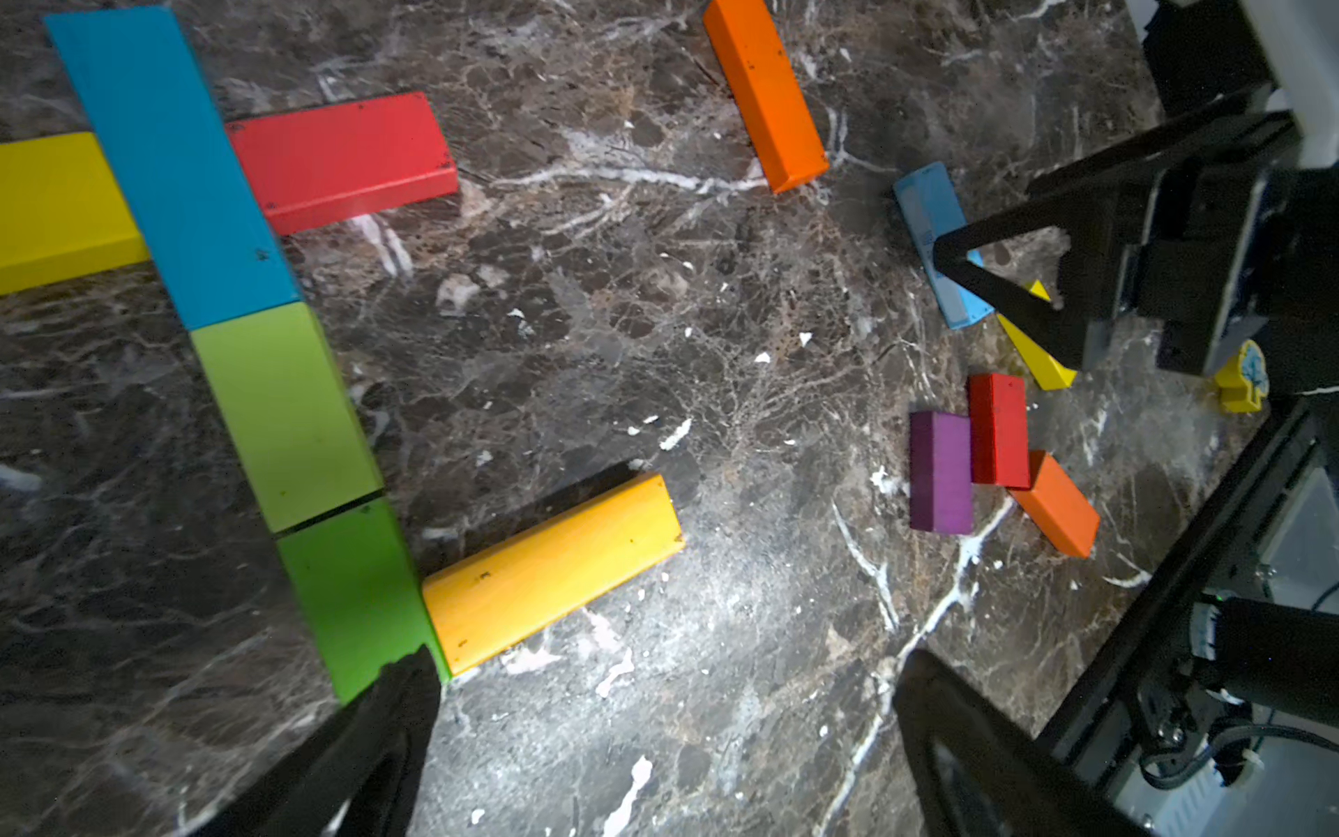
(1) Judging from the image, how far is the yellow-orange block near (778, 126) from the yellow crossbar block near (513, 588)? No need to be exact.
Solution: 22 centimetres.
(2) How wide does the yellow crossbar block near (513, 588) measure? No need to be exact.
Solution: 3 centimetres.
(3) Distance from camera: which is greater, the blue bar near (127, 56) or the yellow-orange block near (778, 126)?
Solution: The yellow-orange block.
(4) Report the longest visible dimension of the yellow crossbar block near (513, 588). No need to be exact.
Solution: 9 centimetres.
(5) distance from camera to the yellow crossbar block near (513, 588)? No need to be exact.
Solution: 16 centimetres.
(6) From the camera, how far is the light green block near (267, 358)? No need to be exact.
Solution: 14 centimetres.
